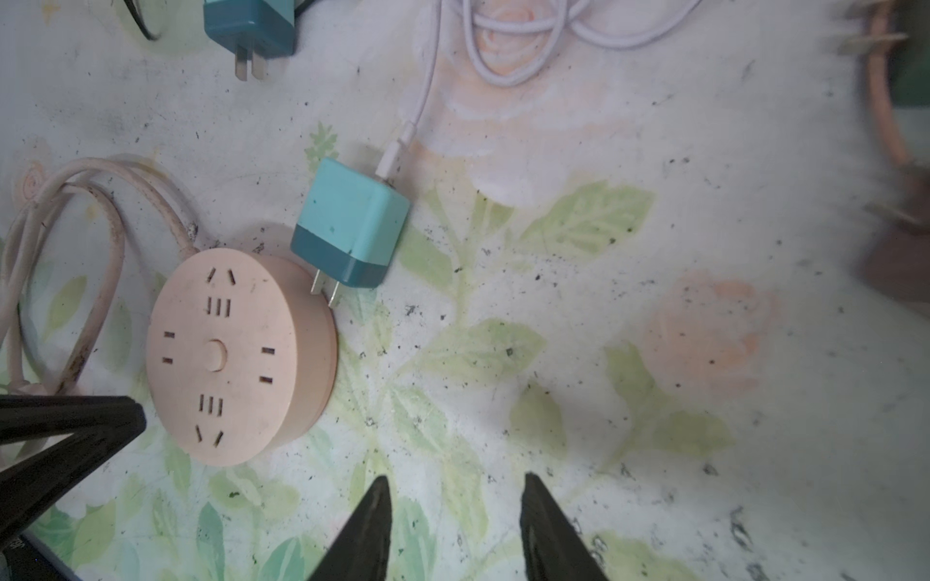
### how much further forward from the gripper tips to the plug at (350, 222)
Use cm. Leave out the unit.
7.8

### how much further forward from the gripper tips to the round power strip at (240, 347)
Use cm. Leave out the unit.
6.7

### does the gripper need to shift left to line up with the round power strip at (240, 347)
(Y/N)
Y.

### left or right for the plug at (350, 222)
left

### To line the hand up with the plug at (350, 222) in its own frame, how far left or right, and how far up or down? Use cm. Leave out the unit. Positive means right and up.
(-4.7, 5.4)

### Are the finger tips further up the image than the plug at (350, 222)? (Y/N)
N.

